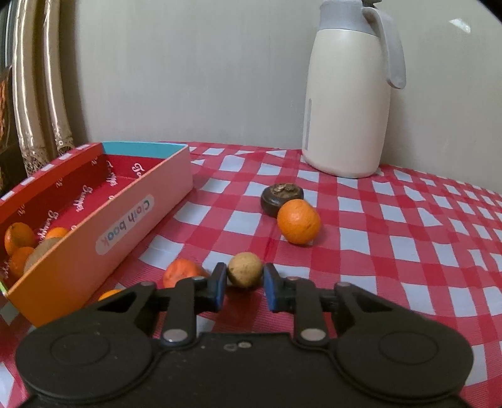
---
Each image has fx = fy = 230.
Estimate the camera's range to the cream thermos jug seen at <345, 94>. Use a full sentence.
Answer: From where the picture was taken, the cream thermos jug seen at <345, 94> is about 25.0cm away.
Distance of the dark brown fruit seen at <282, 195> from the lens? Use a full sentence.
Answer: The range from the camera to the dark brown fruit seen at <282, 195> is 22.7cm.
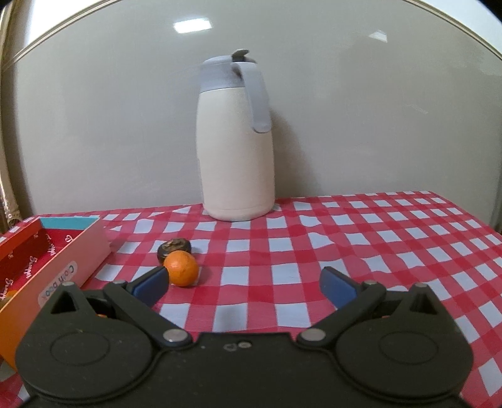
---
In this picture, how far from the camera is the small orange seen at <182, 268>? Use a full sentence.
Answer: The small orange seen at <182, 268> is at a depth of 22.5cm.
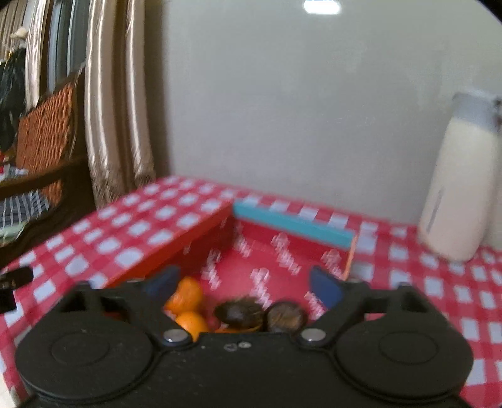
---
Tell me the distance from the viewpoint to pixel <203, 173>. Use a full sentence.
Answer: Judging by eye, pixel <203, 173> is 60.3cm from the camera.
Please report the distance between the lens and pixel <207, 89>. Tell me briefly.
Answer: Pixel <207, 89> has a depth from the camera of 50.0cm.
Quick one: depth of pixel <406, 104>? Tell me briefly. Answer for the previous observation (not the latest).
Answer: The camera is separated from pixel <406, 104> by 41.5cm.
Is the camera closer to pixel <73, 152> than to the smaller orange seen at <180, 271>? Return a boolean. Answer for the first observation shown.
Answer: false
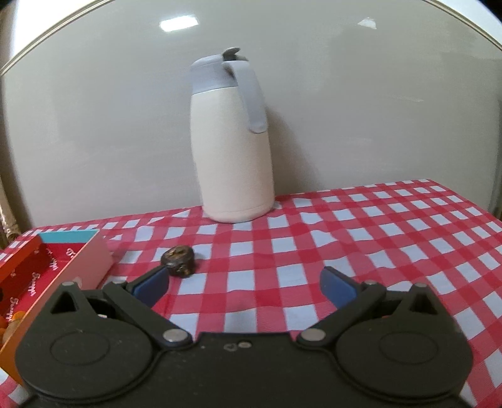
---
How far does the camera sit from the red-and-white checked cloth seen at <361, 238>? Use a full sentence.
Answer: The image puts the red-and-white checked cloth seen at <361, 238> at a depth of 28.8cm.
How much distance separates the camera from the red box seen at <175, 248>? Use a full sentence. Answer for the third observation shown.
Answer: The red box seen at <175, 248> is at a depth of 23.5cm.
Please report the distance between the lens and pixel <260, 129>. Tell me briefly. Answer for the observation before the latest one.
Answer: Pixel <260, 129> is at a depth of 48.4cm.
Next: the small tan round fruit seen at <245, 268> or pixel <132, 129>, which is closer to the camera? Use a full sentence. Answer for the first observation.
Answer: For the small tan round fruit seen at <245, 268> versus pixel <132, 129>, closer to the camera is the small tan round fruit seen at <245, 268>.
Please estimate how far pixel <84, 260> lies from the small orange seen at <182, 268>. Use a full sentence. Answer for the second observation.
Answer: The actual distance between pixel <84, 260> and the small orange seen at <182, 268> is close to 14.1cm.
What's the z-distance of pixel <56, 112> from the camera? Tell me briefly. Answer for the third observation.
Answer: The camera is separated from pixel <56, 112> by 62.3cm.
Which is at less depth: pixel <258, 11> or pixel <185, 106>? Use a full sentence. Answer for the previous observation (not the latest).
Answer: From the camera's viewpoint, the closer of pixel <258, 11> and pixel <185, 106> is pixel <258, 11>.
